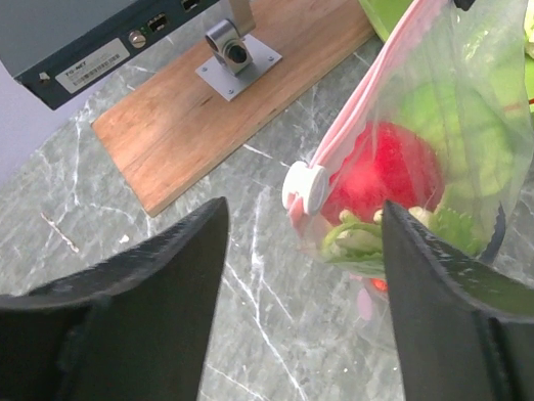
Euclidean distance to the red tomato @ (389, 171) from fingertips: 6 centimeters.
